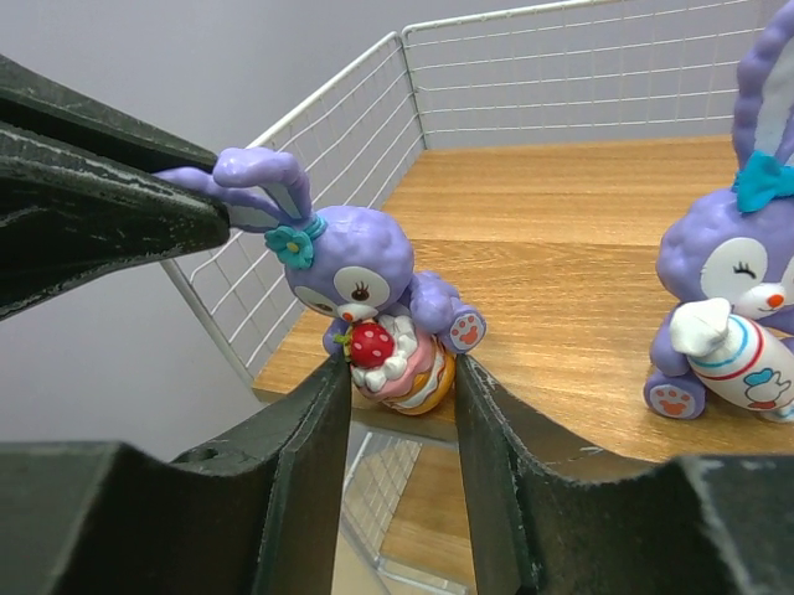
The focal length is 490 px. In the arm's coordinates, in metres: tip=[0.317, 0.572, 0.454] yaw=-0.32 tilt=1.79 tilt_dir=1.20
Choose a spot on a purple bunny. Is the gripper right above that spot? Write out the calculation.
Purple bunny: pixel (728, 251)
Where the gripper would land: (402, 363)
Gap right in the picture ≈ 0.081 m
Gap up in the picture ≈ -0.016 m (as if seen from straight overhead; perspective puts the point's pixel above the landing spot)
Picture right, in the arm's axes = (cos(yaw), sin(yaw)) = (cos(-0.32), sin(-0.32)) = (0.949, -0.315)
Picture up, in the arm's axes = (-sin(yaw), cos(yaw)) = (0.315, 0.949)
Move = gap right · picture right + gap up · picture up = 0.081 · (0.949, -0.315) + (-0.016) · (0.315, 0.949) = (0.072, -0.041) m
Target = tip + move = (0.317, 0.572) + (0.072, -0.041) = (0.389, 0.531) m
Length of the move = √(0.072² + (-0.041)²) = 0.083 m
Lined up (within 0.02 m)? 0.083 ≥ 0.02, so no
